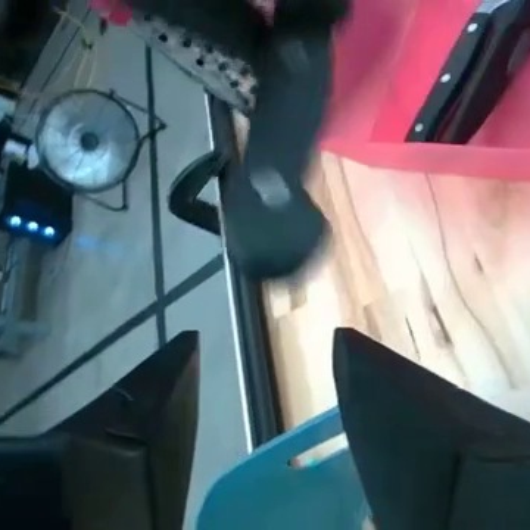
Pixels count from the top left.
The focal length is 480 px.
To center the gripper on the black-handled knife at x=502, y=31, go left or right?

right

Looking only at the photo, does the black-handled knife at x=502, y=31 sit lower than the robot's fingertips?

no

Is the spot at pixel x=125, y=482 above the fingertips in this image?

no

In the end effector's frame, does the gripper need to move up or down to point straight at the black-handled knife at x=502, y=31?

up

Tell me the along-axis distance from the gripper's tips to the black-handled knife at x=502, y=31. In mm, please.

221

